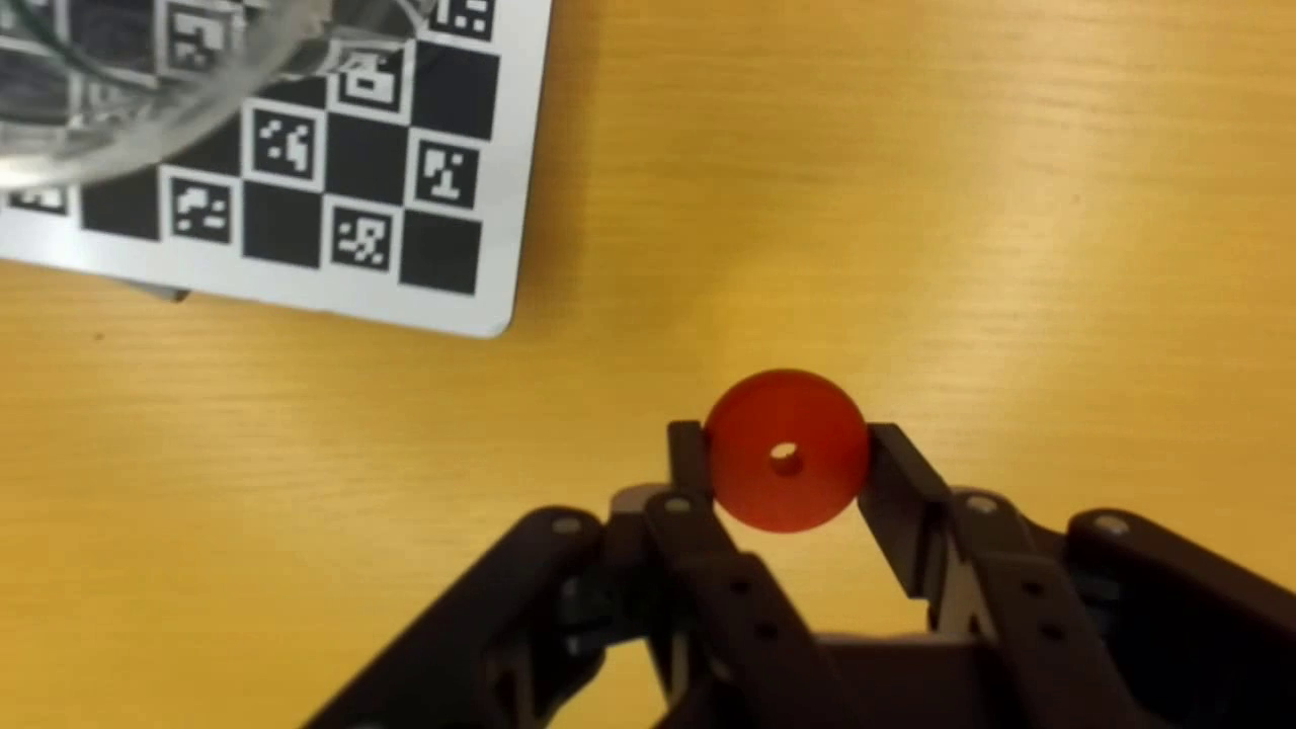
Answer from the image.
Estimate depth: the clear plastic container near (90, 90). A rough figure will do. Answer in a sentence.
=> The camera is separated from the clear plastic container near (90, 90) by 177 mm.
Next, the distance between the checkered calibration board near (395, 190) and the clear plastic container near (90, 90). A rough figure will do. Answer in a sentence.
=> A straight line from the checkered calibration board near (395, 190) to the clear plastic container near (90, 90) would be 73 mm long.
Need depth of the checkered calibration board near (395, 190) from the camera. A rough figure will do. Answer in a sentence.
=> From where the picture was taken, the checkered calibration board near (395, 190) is about 186 mm away.
